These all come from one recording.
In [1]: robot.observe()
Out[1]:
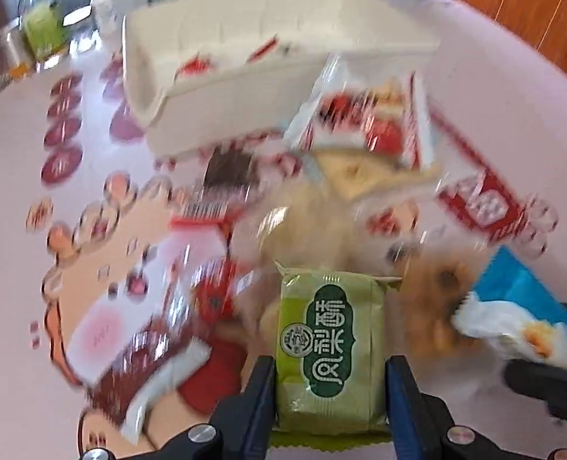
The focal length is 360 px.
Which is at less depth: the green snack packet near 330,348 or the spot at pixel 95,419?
the green snack packet near 330,348

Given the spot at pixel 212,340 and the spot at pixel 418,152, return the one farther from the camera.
the spot at pixel 418,152

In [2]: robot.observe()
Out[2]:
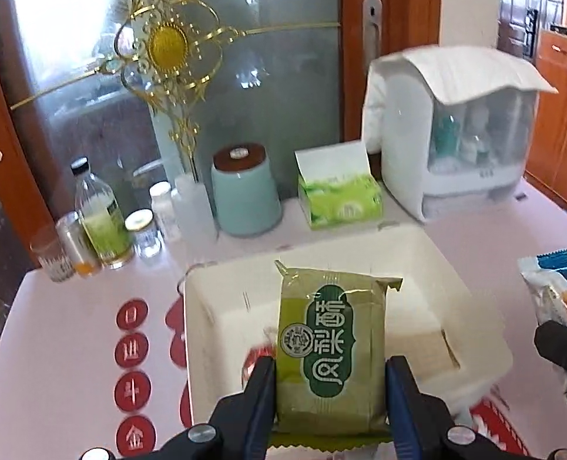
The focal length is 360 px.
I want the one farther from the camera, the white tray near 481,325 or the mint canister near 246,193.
the mint canister

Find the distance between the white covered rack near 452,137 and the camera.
51.4 cm

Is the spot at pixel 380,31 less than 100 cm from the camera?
yes

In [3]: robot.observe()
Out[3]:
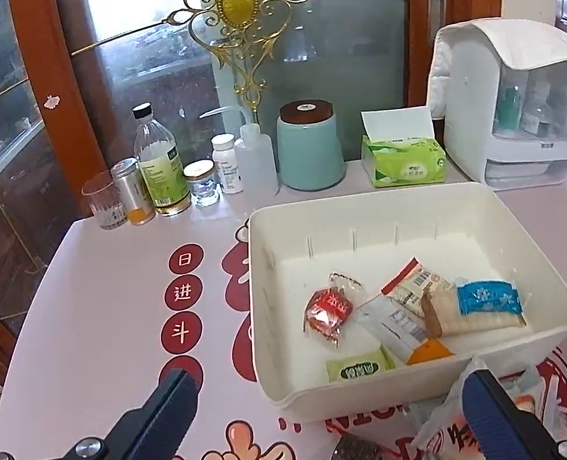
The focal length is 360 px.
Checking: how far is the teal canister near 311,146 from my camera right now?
56.0 cm

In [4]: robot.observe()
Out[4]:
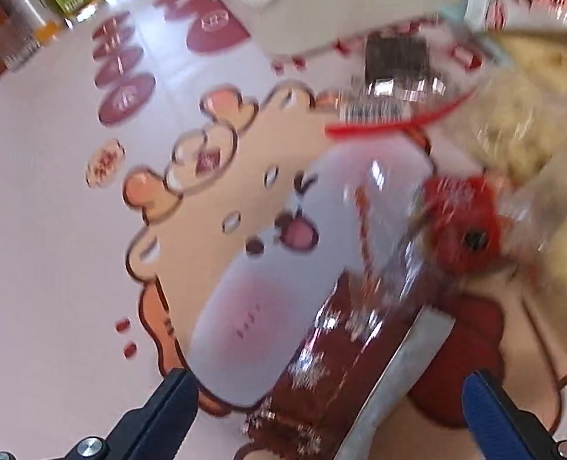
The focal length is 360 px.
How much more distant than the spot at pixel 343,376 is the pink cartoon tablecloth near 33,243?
9.8 cm

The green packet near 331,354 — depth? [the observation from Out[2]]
11.0 cm

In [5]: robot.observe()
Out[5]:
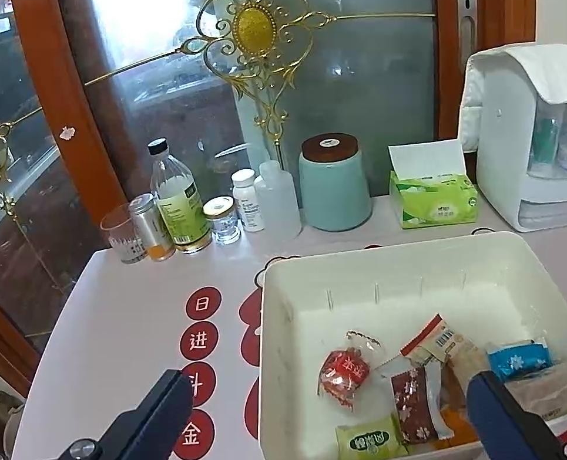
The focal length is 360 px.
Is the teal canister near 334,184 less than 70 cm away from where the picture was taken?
yes

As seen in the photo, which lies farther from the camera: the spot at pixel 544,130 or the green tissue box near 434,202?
the green tissue box near 434,202

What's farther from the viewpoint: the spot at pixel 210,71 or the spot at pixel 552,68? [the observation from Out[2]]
the spot at pixel 552,68

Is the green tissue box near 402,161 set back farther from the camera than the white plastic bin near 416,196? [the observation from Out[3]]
yes

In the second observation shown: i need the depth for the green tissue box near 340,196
59.1 cm

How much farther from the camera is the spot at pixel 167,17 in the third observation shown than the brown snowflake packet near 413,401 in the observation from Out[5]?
21.4 cm

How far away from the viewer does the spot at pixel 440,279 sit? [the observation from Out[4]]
13.1 cm

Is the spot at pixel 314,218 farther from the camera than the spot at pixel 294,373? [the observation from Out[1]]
yes

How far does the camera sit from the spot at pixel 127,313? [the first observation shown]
24.8 cm

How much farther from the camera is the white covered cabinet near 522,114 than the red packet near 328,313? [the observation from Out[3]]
9.6 cm

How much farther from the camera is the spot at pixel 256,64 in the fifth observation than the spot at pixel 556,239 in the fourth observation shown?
43.8 cm

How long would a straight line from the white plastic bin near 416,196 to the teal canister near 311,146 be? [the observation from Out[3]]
19.7 cm

